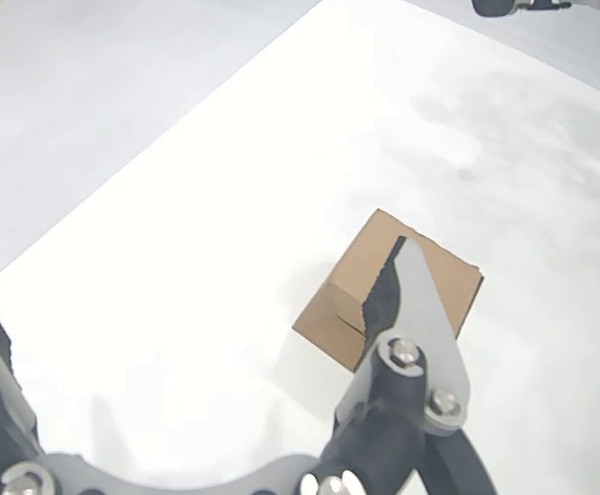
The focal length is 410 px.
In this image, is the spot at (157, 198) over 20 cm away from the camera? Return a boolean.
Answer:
True
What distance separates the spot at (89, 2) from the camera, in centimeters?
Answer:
153.2 cm
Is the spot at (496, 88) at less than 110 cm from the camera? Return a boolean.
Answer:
True
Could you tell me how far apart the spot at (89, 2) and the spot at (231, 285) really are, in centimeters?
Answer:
180.7 cm
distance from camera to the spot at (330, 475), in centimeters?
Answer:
6.6 cm
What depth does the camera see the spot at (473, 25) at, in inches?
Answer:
78.7 in
